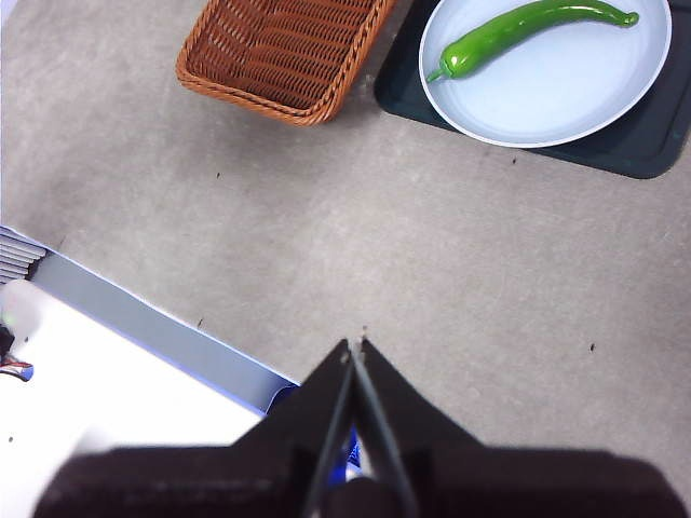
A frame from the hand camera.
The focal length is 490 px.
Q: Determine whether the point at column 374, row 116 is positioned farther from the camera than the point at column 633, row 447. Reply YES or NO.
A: YES.
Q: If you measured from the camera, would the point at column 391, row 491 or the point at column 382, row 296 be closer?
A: point at column 391, row 491
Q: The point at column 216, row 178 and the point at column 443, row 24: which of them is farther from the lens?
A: point at column 216, row 178
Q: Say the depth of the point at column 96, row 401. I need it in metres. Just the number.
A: 0.490
